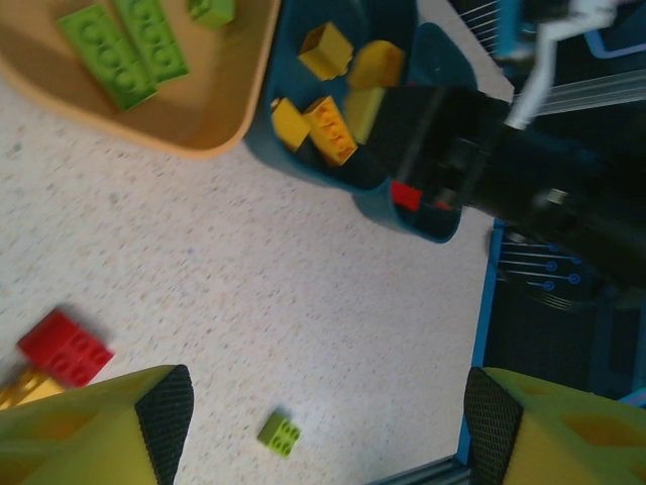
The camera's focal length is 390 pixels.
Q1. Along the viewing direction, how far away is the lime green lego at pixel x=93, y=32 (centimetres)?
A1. 25.9 cm

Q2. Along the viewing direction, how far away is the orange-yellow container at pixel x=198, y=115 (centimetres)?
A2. 32.1 cm

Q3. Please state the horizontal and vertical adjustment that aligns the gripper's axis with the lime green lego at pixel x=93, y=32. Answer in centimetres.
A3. left by 15.9 cm, up by 7.9 cm

